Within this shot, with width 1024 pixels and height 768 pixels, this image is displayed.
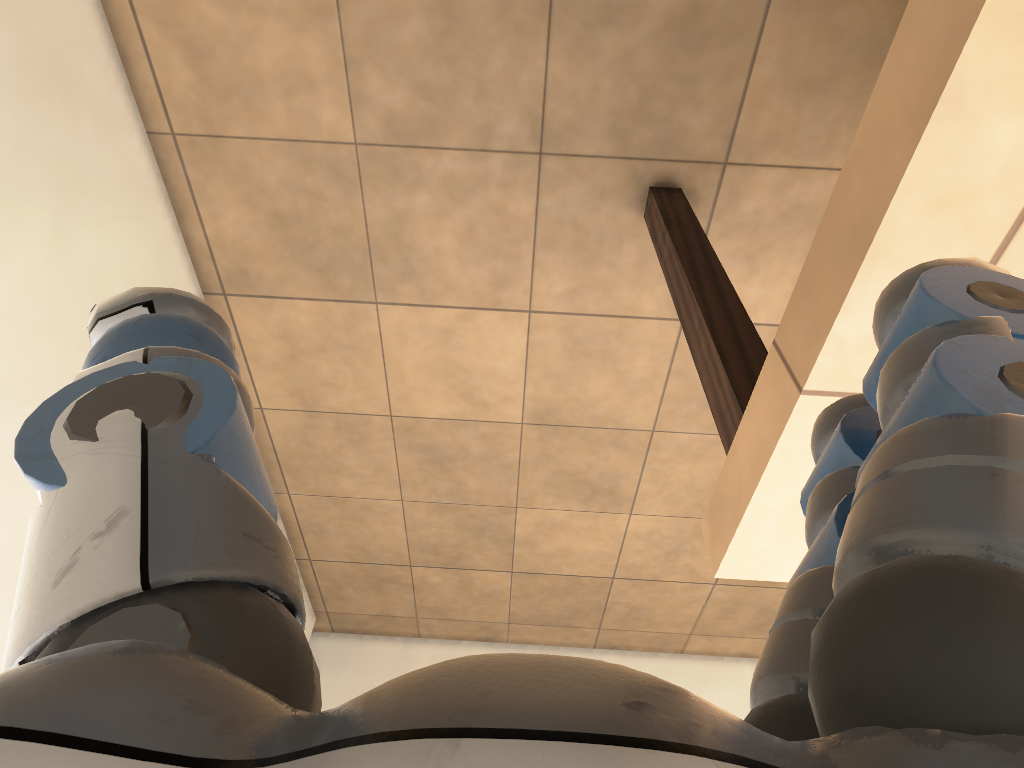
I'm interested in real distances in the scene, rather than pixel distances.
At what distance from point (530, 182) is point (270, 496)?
3.489 feet

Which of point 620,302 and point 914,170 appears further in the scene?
point 620,302

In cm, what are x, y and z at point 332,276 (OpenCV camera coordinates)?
(-38.7, -23.2, 121.9)

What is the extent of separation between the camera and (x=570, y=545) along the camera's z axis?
178.9cm

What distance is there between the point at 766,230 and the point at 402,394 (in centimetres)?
89.8

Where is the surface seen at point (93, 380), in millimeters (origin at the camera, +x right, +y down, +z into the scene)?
(-60, -1, 81)

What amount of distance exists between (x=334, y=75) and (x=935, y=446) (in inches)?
43.91

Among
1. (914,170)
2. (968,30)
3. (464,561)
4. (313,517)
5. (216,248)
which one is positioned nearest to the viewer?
(968,30)

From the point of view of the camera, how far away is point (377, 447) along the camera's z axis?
154.6cm

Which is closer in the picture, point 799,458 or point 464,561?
point 799,458

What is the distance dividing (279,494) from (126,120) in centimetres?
105.7

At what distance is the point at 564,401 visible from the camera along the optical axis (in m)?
1.414

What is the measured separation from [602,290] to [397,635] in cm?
166.8

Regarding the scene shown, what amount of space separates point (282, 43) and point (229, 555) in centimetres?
111.9

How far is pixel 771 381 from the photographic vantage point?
1.380 ft

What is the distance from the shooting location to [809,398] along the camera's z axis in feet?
1.241

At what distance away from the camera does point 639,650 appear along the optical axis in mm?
2196

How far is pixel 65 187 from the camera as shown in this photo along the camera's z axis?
87.1 centimetres

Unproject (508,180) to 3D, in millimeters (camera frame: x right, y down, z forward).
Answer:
(-7, -386, 1073)

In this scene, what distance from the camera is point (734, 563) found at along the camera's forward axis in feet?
1.636

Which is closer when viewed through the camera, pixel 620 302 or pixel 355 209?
pixel 355 209

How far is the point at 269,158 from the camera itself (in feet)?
3.499

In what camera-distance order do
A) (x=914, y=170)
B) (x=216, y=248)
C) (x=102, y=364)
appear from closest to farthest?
(x=102, y=364), (x=914, y=170), (x=216, y=248)
